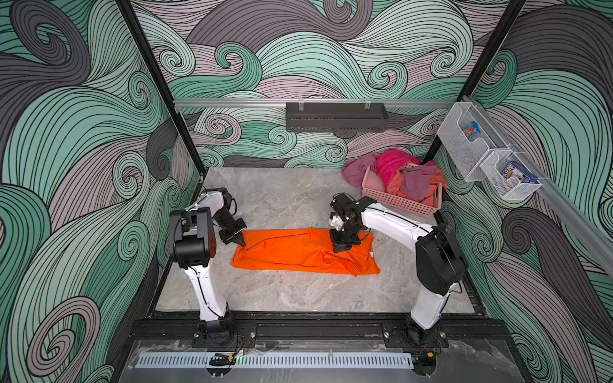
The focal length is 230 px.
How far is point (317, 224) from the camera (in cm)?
102.5
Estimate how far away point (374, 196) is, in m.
1.076
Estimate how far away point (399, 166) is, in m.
1.079
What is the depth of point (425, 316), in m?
0.610
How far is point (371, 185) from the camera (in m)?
1.167
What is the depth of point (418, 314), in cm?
63.0
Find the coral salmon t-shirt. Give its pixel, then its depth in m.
(393, 186), 1.089 m
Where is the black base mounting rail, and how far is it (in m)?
(243, 333), 0.756 m
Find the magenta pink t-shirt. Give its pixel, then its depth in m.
(388, 161), 1.106 m
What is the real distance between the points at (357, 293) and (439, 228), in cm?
44.9
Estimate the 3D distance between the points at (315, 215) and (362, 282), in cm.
34.1
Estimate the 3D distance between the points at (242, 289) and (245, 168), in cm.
62.5
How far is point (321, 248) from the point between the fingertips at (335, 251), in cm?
7.3
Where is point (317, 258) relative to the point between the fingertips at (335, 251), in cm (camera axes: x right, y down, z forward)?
-6.6, 3.6, 4.4
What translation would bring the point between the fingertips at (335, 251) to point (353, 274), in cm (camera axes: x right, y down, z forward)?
6.6, 8.1, -1.0
